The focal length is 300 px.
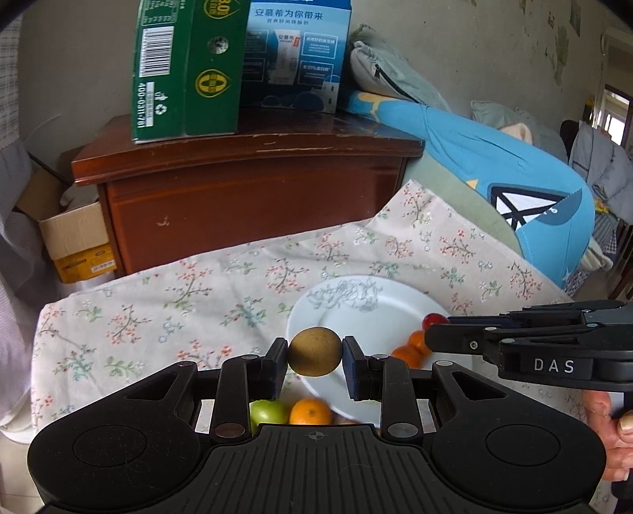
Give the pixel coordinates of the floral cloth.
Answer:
[158, 308]

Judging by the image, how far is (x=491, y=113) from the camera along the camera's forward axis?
84.8cm

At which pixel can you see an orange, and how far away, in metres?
(311,411), 0.215 metres

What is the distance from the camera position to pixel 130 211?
11.17 inches

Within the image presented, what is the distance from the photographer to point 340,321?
0.325 meters

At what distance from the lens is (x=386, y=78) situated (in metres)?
0.440

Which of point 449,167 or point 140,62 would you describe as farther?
point 449,167

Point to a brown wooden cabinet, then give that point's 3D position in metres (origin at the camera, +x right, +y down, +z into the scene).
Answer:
(245,185), at (-0.088, -0.107, 0.345)

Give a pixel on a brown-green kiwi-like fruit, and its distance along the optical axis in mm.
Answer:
(314,351), 140 mm

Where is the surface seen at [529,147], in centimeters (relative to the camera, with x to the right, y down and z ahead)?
(28.6, -16.9, 29.6)

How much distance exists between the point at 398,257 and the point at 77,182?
44.7cm

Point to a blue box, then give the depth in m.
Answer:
(292, 55), 0.451 m

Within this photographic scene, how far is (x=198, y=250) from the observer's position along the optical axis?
367mm

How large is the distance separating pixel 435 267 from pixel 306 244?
0.204 m

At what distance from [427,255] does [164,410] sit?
0.456 meters

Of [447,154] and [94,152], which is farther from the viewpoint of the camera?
[447,154]

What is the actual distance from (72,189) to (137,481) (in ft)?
2.180

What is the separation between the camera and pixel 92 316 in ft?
0.886

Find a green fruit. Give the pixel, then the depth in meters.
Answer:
[268,413], 0.211 meters

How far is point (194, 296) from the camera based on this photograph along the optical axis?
326mm

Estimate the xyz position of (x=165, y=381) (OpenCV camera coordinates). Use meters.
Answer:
(-0.051, 0.036, 0.084)

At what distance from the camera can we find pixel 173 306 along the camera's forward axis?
0.307 m

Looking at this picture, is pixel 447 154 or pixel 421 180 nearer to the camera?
pixel 447 154
